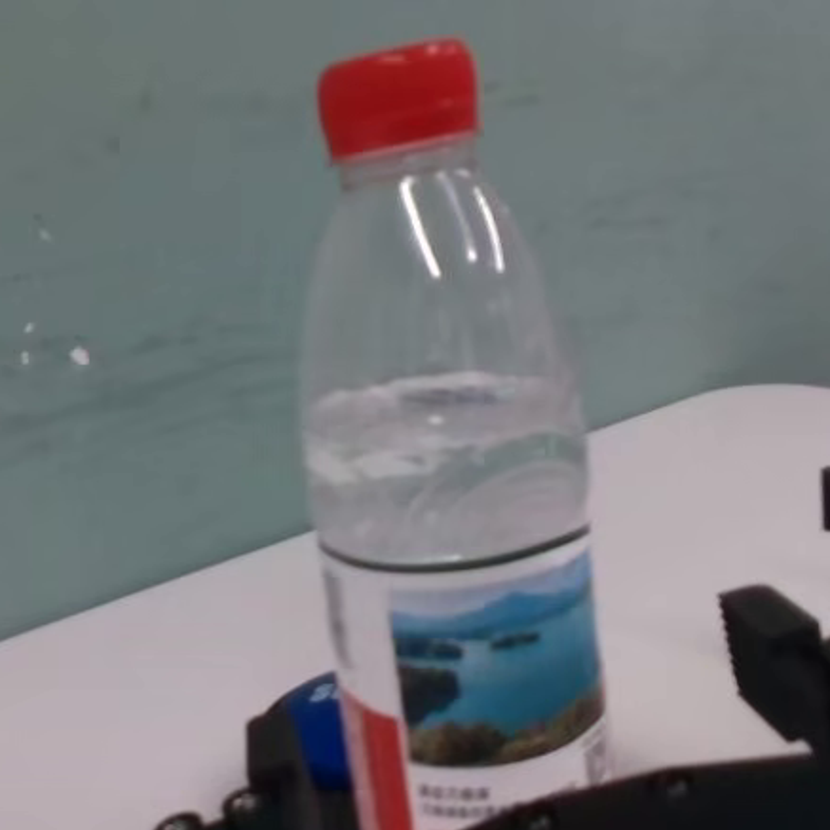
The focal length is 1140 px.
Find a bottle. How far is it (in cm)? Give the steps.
Location: (441, 413)
Endpoints: (306, 467), (584, 425)
Size in pixels = √((584 − 306)² + (467 − 425)²) = 281 px
Actual size ≈ 6.1 cm
Depth = focal length × actual size ÷ size in pixels = 1140 × 6.1 ÷ 281 = 24.7 cm
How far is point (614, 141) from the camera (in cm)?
68.6
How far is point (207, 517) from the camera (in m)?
0.593
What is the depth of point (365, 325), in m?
0.236
